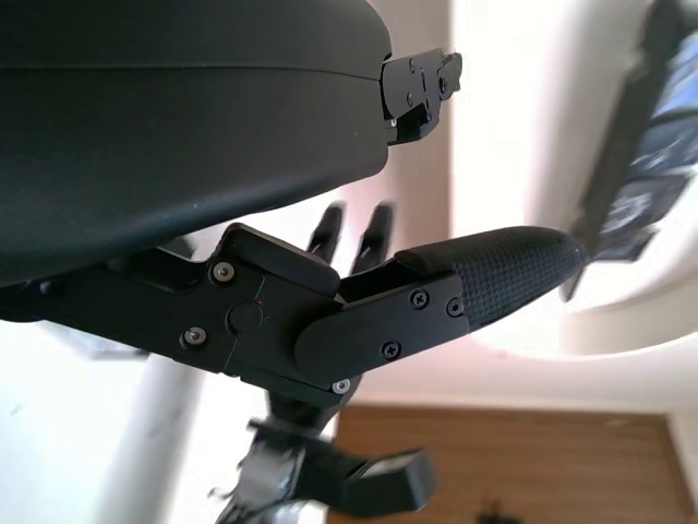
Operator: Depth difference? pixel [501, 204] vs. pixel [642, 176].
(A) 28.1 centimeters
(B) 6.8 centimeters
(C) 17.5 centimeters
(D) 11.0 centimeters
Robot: C
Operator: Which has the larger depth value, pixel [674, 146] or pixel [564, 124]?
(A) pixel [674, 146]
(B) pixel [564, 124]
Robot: B
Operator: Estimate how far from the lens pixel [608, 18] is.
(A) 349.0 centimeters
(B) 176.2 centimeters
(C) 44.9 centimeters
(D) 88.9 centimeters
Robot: C
